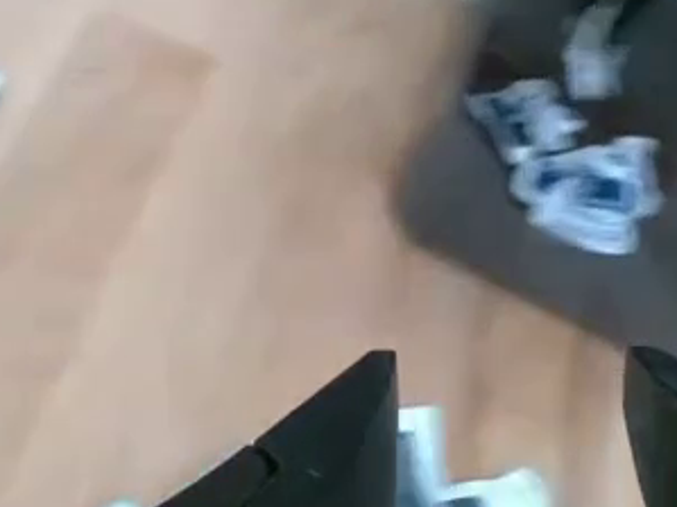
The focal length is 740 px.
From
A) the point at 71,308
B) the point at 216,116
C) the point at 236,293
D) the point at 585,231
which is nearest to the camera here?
the point at 71,308

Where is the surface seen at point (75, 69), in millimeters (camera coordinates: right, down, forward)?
(-97, -69, 288)

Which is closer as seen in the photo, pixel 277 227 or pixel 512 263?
pixel 277 227

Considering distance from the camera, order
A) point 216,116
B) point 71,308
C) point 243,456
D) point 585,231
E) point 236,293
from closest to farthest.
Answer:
1. point 243,456
2. point 71,308
3. point 236,293
4. point 216,116
5. point 585,231

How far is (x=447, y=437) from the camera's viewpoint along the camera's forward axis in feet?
0.910

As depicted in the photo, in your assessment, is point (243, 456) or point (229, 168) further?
point (229, 168)

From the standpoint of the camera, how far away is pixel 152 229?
0.273 metres

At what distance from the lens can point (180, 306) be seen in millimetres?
265

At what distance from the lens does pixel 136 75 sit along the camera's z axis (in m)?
0.295

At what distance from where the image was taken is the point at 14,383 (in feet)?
0.785

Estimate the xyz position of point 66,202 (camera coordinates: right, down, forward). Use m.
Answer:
(-0.092, -0.018, 0.267)

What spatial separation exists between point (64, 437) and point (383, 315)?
0.118 metres

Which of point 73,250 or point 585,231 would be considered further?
point 585,231

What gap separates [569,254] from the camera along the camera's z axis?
1.090ft

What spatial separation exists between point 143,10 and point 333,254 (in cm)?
12.6

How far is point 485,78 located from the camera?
355mm

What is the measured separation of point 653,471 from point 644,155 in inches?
11.40

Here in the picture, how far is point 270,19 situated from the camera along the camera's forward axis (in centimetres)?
32.8

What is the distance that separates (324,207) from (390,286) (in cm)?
4.2

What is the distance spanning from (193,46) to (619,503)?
257mm

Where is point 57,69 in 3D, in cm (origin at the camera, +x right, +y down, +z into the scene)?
(-10.2, -6.8, 28.6)

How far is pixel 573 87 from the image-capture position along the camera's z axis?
0.367 meters

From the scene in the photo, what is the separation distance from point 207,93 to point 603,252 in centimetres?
19.3
